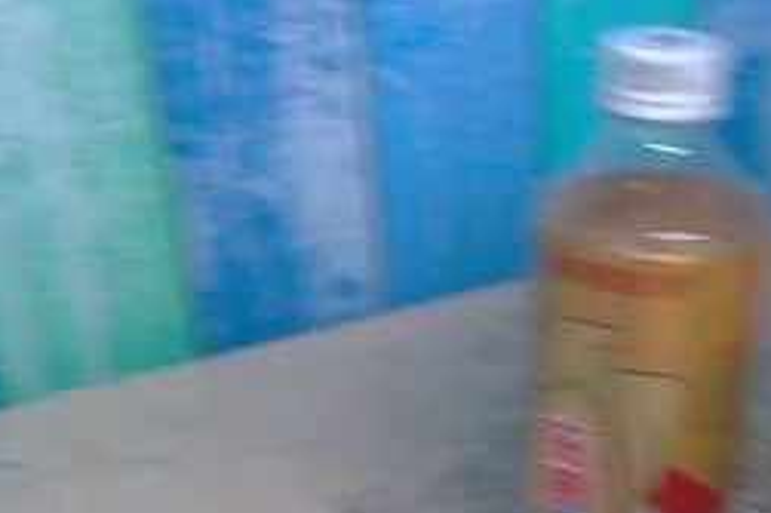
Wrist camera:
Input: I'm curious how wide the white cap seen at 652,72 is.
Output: Around 0.034 meters, I'd say.
